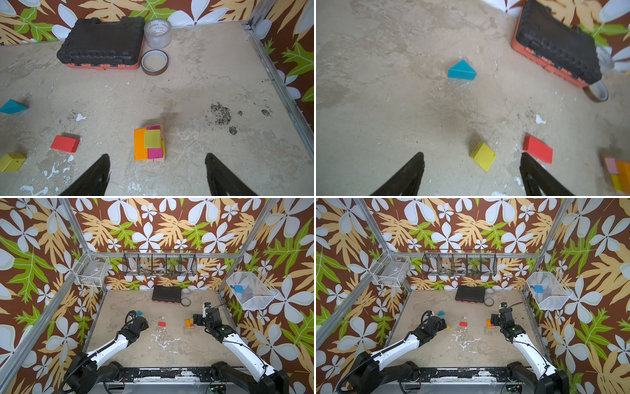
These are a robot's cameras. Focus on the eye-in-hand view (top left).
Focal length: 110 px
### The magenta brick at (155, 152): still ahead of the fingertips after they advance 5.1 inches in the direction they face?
no

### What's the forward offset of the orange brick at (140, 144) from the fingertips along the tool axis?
Estimated 4.1 inches.

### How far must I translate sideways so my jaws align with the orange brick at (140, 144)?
From here, 1.3 inches left.

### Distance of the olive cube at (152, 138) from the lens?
The olive cube at (152, 138) sits about 8.0 inches away.

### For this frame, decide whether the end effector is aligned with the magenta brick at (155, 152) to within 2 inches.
no

